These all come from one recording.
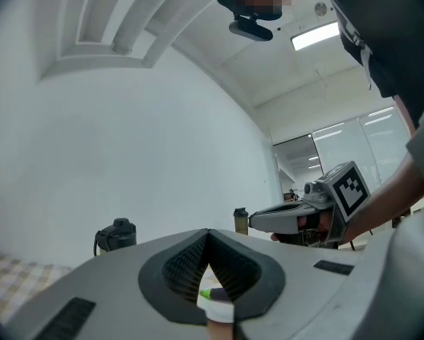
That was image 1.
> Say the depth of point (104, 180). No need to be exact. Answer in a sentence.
The distance from the camera to point (104, 180) is 388 millimeters.
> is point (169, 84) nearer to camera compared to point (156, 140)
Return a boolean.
false
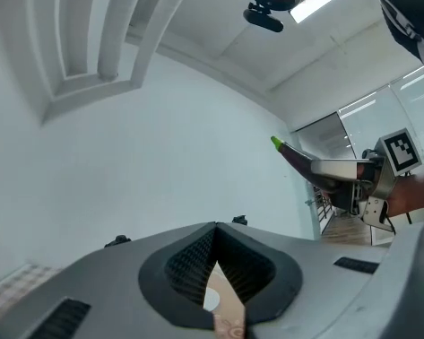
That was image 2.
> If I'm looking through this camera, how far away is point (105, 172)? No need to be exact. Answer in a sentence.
The depth at point (105, 172) is 621 millimeters.
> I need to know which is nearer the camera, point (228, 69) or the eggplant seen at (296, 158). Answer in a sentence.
Looking at point (228, 69) and the eggplant seen at (296, 158), the camera sits closer to the eggplant seen at (296, 158).
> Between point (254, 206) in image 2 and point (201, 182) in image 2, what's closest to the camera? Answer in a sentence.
Looking at point (254, 206) in image 2 and point (201, 182) in image 2, the camera sits closer to point (201, 182) in image 2.
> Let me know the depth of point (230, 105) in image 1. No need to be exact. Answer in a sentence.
The depth at point (230, 105) in image 1 is 1452 millimeters.
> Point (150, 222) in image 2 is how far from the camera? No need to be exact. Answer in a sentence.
Measured from the camera, point (150, 222) in image 2 is 700 millimeters away.
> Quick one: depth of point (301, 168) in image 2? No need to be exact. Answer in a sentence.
Measured from the camera, point (301, 168) in image 2 is 210 millimeters away.
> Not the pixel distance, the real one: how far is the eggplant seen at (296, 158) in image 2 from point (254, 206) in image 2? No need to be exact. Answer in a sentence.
Going straight from the eggplant seen at (296, 158) in image 2 to point (254, 206) in image 2 covers 1080 millimeters.
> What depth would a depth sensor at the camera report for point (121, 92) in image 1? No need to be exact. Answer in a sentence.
From where the picture was taken, point (121, 92) in image 1 is about 478 millimeters away.
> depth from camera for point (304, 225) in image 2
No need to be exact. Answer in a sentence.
Point (304, 225) in image 2 has a depth from the camera of 1800 millimeters.
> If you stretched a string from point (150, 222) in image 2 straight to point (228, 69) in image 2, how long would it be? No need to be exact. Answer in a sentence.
Measured point to point, point (150, 222) in image 2 and point (228, 69) in image 2 are 2327 millimeters apart.
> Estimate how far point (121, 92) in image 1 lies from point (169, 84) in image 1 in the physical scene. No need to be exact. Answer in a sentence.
The distance separating point (169, 84) in image 1 and point (121, 92) in image 1 is roughly 373 millimeters.
